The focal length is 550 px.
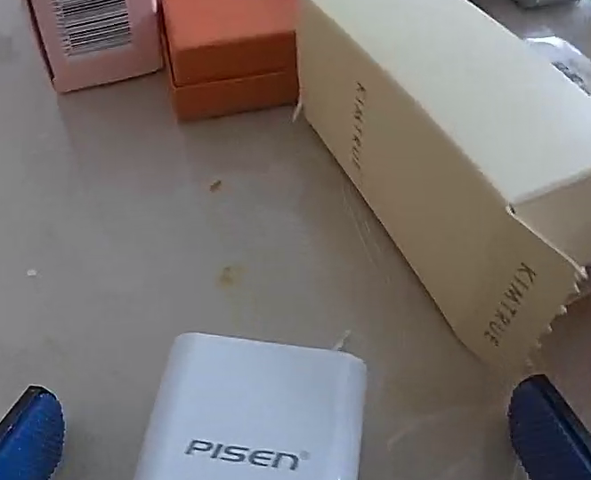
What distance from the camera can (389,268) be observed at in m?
0.139

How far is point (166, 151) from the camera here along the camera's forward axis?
6.62 inches

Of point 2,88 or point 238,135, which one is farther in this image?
point 2,88

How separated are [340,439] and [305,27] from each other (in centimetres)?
11.0

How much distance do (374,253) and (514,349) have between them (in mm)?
46

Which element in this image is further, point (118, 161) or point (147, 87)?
point (147, 87)

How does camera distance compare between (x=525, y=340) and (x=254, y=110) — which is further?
(x=254, y=110)

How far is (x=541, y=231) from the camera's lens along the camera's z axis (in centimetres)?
9.4

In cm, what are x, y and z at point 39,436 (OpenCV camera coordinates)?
(-5.1, 3.9, 9.5)

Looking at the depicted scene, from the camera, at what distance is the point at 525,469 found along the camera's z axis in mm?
103

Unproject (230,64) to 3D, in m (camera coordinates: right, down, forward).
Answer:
(-0.021, -0.056, 0.169)

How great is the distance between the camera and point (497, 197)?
94mm

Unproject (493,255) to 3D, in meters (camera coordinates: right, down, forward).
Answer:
(0.038, 0.003, 0.101)

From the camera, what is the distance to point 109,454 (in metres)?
0.106

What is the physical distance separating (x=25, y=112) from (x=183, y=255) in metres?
0.100

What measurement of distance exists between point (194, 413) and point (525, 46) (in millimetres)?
115

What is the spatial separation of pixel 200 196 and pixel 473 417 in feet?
0.309

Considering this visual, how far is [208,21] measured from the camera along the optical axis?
0.170 meters

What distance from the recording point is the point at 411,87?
112 mm

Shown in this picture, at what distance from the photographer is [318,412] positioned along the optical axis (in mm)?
86

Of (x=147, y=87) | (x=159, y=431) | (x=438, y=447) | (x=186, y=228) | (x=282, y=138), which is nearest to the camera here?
(x=159, y=431)

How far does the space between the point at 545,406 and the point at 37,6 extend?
191mm

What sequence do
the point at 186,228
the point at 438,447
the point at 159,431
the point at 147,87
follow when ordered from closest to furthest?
the point at 159,431
the point at 438,447
the point at 186,228
the point at 147,87
